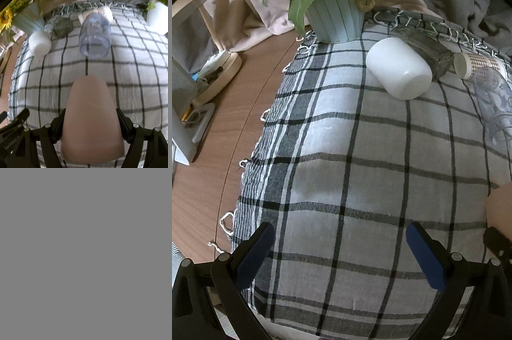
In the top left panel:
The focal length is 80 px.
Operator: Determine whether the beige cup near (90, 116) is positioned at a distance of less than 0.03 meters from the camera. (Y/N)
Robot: N.
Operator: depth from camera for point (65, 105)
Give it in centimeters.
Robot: About 15.8 centimeters.
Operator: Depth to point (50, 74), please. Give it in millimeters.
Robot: Somewhere near 185 millimeters.
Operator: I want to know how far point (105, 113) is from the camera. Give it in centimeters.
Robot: I'd say 8.1 centimeters.
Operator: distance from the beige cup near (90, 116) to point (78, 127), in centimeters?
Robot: Approximately 1.7 centimeters.
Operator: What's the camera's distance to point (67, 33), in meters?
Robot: Maybe 0.217 meters.
